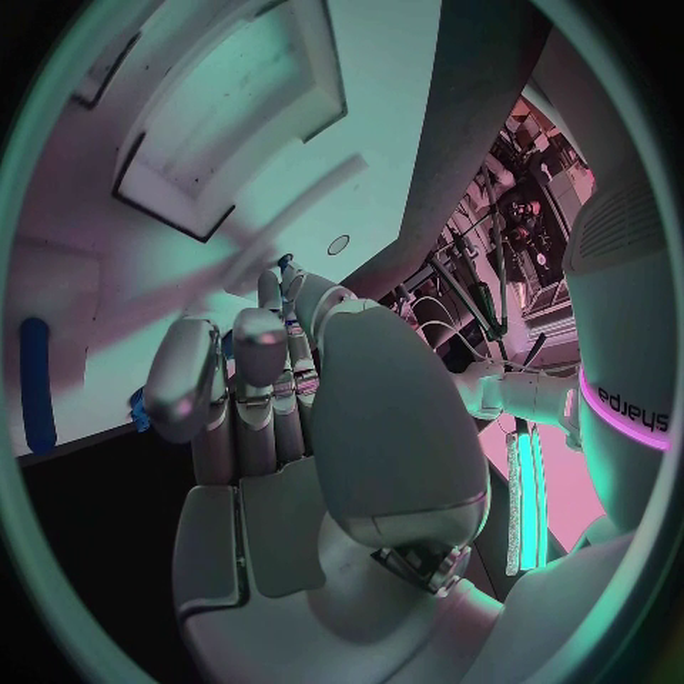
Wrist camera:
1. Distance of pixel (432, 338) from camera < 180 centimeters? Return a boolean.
true
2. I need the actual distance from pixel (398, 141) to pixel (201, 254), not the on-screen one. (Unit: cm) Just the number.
12.5
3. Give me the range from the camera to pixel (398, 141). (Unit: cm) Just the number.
9.0
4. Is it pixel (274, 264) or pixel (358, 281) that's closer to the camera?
pixel (274, 264)
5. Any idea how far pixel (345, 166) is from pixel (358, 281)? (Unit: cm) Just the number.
21.7
